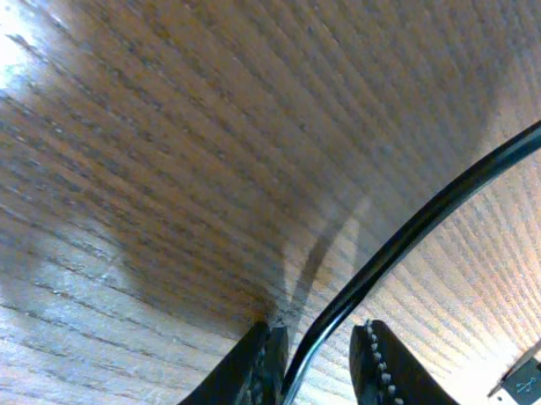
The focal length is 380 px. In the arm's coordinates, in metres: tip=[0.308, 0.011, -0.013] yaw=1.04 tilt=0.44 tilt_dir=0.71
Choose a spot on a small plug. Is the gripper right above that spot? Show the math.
Small plug: pixel (527, 383)
Going straight down, the gripper lands at: (311, 341)
Gap right in the picture ≈ 0.115 m
Gap up in the picture ≈ -0.094 m
Picture right, in the arm's axes = (cos(yaw), sin(yaw)) = (cos(1.04), sin(1.04)) = (0.506, 0.862)
Picture up, in the arm's axes = (-sin(yaw), cos(yaw)) = (-0.862, 0.506)
Move = gap right * picture right + gap up * picture up = 0.115 * (0.506, 0.862) + (-0.094) * (-0.862, 0.506) = (0.139, 0.052) m
Target = tip + move = (0.308, 0.011) + (0.139, 0.052) = (0.447, 0.063) m
Length of the move = sqrt(0.139^2 + 0.052^2) = 0.148 m
Lined up (within 0.02 m)? 0.148 >= 0.02, so no
